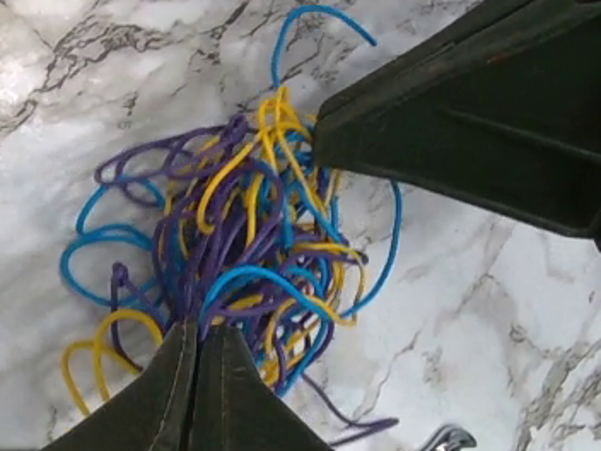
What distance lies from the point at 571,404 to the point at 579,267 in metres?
0.071

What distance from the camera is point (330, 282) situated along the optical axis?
0.208 m

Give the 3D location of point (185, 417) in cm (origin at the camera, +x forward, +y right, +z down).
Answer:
(9.0, -1.6, 2.6)

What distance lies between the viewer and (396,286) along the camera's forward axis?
10.74 inches

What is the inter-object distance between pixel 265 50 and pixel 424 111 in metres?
0.072

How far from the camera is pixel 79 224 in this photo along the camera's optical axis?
0.614 ft

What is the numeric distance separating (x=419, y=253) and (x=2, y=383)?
0.172 m

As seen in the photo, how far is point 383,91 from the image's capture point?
7.34 inches

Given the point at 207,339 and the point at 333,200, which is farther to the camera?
the point at 333,200

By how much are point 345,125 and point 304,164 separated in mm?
21

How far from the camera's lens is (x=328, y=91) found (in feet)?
0.827

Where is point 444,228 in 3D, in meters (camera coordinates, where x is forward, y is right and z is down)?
(0.293, 0.061, 0.001)

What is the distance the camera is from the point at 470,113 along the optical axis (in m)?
0.184

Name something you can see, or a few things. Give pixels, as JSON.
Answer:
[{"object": "cables", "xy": [236, 238]}]

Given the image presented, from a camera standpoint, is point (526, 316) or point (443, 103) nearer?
point (443, 103)

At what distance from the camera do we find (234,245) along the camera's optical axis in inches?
7.48

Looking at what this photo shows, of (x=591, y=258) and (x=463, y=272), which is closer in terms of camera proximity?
(x=463, y=272)

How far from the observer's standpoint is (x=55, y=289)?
0.600 ft
